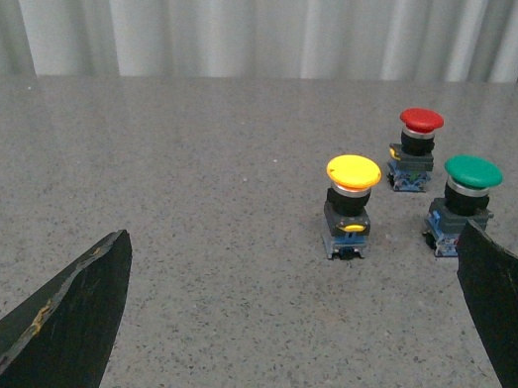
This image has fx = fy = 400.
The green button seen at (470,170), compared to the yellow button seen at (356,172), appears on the right side in the image.
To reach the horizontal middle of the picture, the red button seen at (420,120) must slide left.
